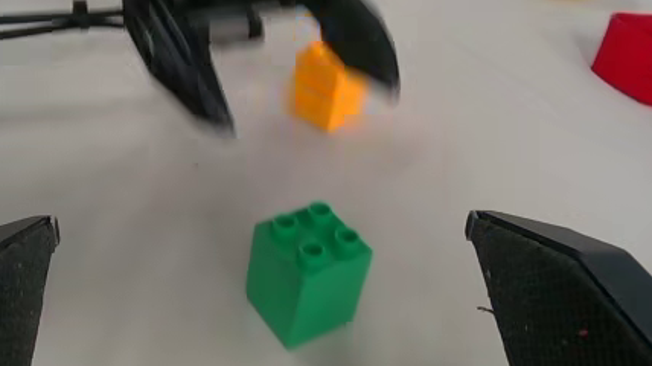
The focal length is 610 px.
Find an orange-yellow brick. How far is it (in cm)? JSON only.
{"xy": [326, 95], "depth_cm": 32.7}
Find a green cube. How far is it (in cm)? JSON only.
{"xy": [310, 260], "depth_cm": 20.1}
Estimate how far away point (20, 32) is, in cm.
38.6
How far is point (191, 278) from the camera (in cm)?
24.2
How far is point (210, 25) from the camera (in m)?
0.255
